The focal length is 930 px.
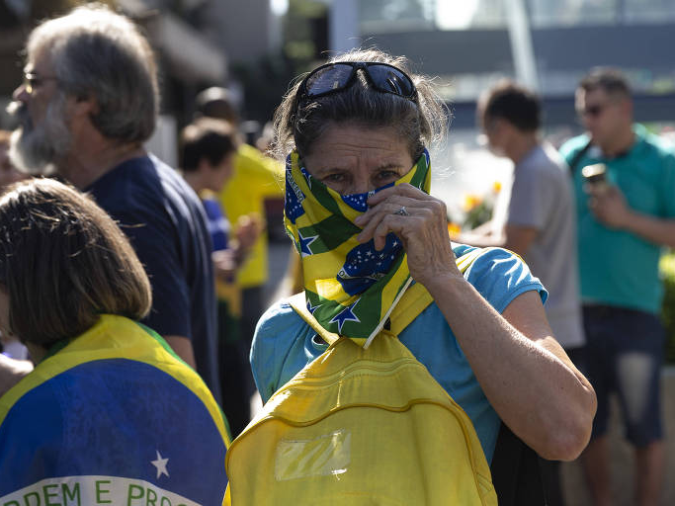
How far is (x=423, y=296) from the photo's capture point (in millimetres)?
1835

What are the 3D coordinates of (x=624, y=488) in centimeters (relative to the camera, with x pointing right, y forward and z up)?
(167, 545, -137)

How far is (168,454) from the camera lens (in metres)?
2.09

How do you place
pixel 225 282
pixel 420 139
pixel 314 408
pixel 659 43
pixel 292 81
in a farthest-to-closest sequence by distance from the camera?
1. pixel 659 43
2. pixel 225 282
3. pixel 292 81
4. pixel 420 139
5. pixel 314 408

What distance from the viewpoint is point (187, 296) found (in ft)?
9.02

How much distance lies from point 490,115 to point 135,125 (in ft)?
7.70

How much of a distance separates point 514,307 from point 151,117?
1679mm

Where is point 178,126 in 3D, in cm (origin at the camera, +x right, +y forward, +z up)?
(-382, 2234, 303)

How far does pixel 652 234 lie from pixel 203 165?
2.59 meters

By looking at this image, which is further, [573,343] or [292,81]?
[573,343]

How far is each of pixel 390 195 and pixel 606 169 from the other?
3.69 m

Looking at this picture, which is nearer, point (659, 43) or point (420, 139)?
point (420, 139)

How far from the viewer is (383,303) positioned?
176cm

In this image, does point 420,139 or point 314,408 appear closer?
point 314,408

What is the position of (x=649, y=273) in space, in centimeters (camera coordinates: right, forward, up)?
(169, 509, -11)

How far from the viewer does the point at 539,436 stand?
168cm

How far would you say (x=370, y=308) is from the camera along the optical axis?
175 centimetres

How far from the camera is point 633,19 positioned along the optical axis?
281 inches

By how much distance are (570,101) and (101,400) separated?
18.4 ft

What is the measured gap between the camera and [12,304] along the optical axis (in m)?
2.14

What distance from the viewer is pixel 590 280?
5.16 meters

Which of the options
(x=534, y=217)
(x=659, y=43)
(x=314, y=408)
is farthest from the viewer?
(x=659, y=43)

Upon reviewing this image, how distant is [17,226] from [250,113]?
37.4 metres
